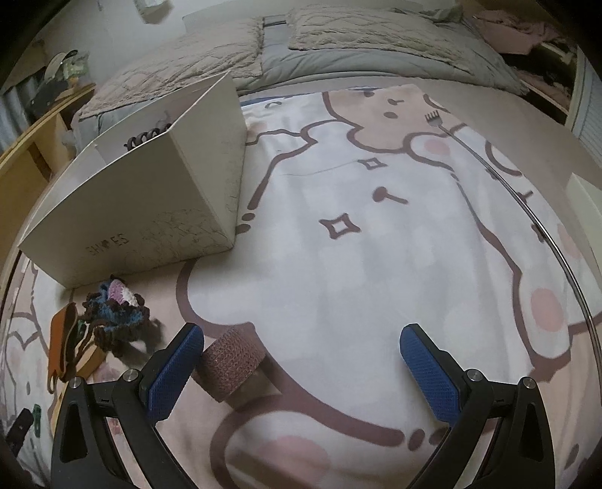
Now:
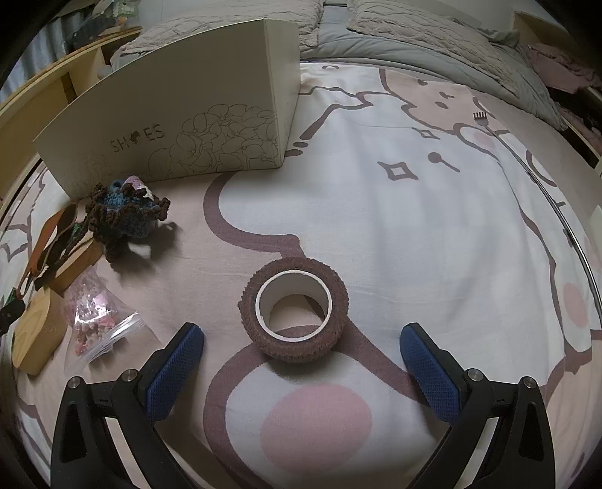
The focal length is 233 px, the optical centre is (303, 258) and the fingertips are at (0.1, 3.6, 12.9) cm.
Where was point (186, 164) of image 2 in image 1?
[155, 259]
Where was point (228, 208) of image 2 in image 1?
[195, 300]
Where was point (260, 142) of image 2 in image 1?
[208, 234]
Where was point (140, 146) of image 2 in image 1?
[112, 249]
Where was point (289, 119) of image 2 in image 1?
[233, 191]
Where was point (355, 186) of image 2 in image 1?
[297, 259]
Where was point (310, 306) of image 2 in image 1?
[269, 381]
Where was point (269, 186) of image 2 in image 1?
[226, 273]
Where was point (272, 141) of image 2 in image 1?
[218, 232]
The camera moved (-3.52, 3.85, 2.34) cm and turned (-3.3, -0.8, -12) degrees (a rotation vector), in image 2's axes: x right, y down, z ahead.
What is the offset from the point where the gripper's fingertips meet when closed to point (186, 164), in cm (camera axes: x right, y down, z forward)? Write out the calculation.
Same point in image 1: (155, 259)
Lens distortion: too large to triangulate
Depth ≈ 16.1 cm
Right of the camera ≈ -9.5 cm
Down from the camera ≈ -7.7 cm
Offset = (right, down, depth) − fingertips = (-9.5, -7.7, 16.1) − (0.1, 3.6, 12.9) = (-9.6, -11.3, 3.2) cm
Between the fingers? no
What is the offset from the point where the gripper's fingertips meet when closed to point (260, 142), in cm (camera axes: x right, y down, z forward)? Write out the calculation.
Same point in image 1: (208, 234)
Lens distortion: too large to triangulate
Depth ≈ 14.9 cm
Right of the camera ≈ -3.0 cm
Down from the camera ≈ -8.3 cm
Offset = (right, down, depth) − fingertips = (-3.0, -8.3, 14.9) − (0.1, 3.6, 12.9) = (-3.1, -11.9, 2.0) cm
Between the fingers? no
